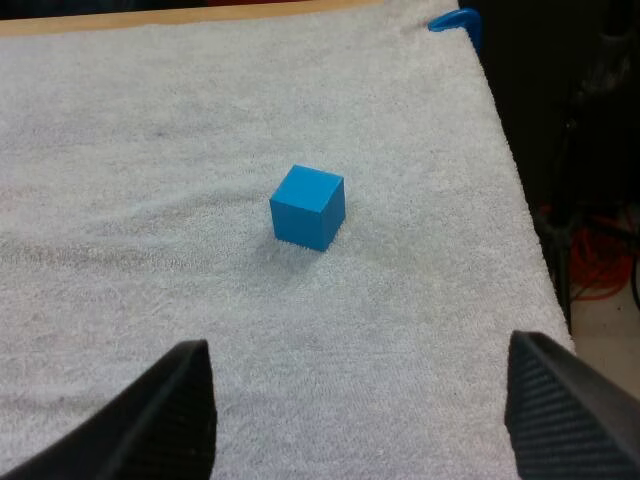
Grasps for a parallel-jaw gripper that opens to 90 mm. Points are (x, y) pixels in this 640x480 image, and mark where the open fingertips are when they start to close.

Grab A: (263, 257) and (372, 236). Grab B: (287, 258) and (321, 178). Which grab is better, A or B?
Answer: B

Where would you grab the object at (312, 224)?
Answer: [[260, 210], [361, 220]]

